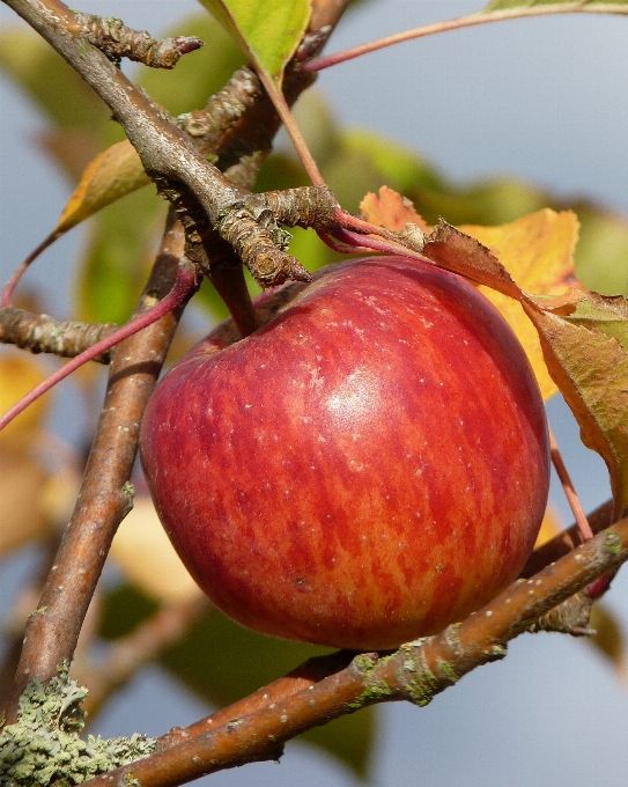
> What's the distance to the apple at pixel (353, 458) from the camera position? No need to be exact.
In this image, the depth of the apple at pixel (353, 458) is roughly 227mm.
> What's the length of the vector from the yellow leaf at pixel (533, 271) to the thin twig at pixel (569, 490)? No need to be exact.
The thin twig at pixel (569, 490) lies at a distance from the yellow leaf at pixel (533, 271) of about 51mm.
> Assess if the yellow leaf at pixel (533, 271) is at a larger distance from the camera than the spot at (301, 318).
Yes.
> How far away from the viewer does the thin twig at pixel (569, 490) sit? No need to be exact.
From where the picture was taken, the thin twig at pixel (569, 490) is about 262mm away.
